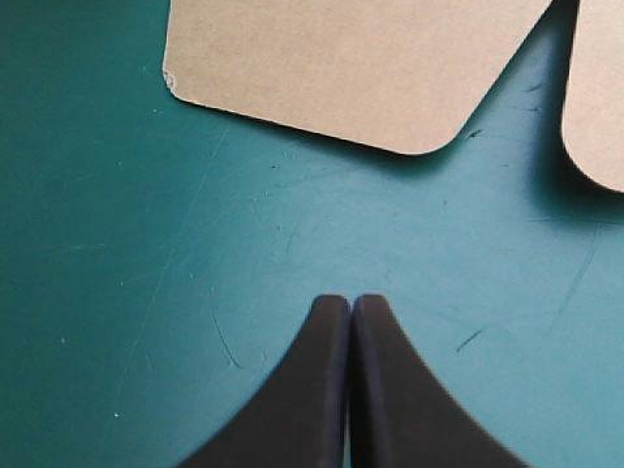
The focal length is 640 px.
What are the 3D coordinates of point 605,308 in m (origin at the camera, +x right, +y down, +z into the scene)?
(0.101, 0.025, 0.222)

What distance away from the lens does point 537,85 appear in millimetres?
251

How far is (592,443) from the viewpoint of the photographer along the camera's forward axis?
0.209 metres

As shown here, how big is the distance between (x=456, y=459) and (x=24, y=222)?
21.4 cm

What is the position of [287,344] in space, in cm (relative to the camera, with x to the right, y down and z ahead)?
(-0.8, 3.7, 22.5)

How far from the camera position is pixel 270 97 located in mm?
254

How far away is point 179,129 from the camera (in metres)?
0.254

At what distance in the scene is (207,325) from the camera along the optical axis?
229 millimetres

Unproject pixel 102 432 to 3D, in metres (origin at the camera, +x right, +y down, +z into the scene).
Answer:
(-0.067, 0.063, 0.220)

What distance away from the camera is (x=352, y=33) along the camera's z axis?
25.3 centimetres

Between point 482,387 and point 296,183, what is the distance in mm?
97

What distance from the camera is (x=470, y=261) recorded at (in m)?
0.230

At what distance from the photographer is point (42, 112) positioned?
10.22 inches

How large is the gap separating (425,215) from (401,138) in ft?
0.100

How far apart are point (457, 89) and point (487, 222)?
0.169 ft

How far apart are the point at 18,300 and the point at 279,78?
125 millimetres

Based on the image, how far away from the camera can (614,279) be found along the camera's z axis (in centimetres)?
22.5

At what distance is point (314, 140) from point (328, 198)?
2.5cm
